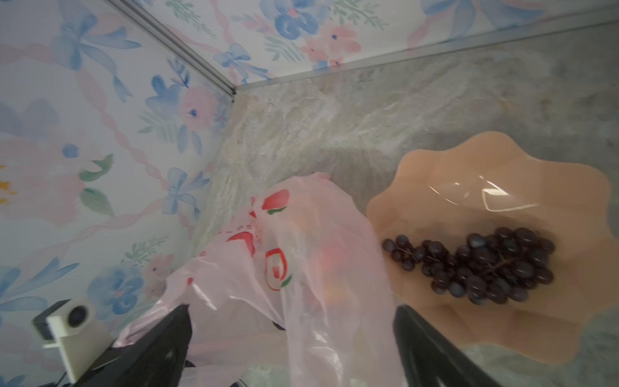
- the dark grapes located at (485,264) lateral displacement: right by 23.7 centimeters
- the dish located at (469,187) side-to-side offset: right by 25.8 centimeters
